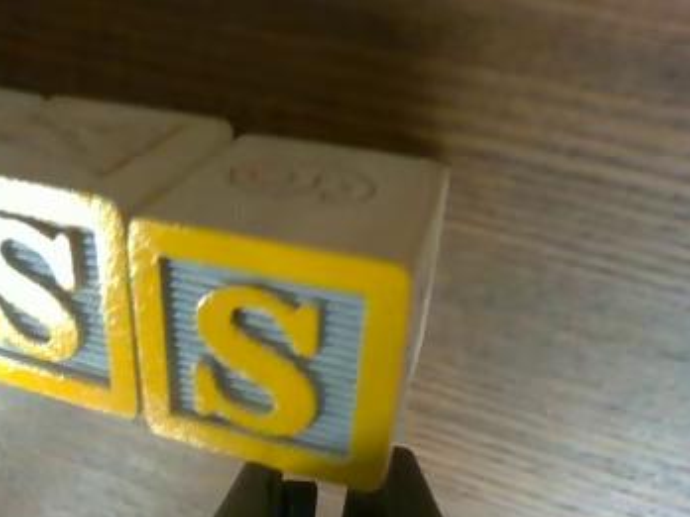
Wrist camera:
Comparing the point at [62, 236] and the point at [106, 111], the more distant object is the point at [106, 111].
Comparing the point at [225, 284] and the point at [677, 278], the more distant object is the point at [677, 278].
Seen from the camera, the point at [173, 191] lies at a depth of 0.069 m.
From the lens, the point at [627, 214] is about 0.084 m away.
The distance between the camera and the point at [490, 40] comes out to 0.078 m.
